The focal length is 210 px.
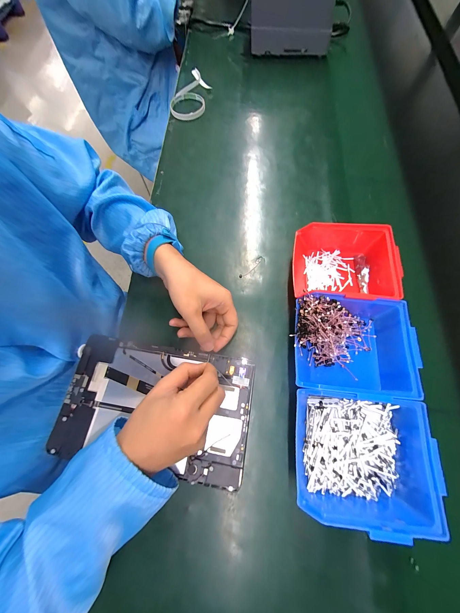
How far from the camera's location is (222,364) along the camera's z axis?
0.969ft

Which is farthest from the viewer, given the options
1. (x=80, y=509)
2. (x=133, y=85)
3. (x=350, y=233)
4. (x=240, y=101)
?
(x=133, y=85)

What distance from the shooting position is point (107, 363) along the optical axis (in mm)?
301

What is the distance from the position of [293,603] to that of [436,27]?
1616mm

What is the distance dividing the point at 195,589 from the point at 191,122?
0.805m

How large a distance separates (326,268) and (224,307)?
0.195 m

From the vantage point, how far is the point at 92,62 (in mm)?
647

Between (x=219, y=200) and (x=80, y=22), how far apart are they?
26.93 inches

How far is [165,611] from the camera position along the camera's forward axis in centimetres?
24.5

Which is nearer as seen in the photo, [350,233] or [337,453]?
[337,453]

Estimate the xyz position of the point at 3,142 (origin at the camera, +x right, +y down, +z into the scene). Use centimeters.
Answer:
(-23.3, -16.9, 21.9)

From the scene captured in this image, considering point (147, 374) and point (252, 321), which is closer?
point (147, 374)

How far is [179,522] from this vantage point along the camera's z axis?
10.32 inches

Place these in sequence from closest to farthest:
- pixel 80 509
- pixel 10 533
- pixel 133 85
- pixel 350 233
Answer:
pixel 80 509 → pixel 10 533 → pixel 350 233 → pixel 133 85

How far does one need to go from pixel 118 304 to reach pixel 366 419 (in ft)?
1.378

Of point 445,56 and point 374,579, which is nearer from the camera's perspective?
point 374,579

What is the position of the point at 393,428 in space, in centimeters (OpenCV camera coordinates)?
(20.7, 15.5, 27.0)

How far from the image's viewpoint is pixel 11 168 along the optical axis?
0.735 feet

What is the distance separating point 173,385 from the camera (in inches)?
9.90

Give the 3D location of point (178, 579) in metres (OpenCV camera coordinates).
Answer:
(-0.060, 0.321, 0.250)

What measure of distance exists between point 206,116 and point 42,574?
2.511ft

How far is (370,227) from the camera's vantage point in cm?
31.6

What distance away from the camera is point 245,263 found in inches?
14.65
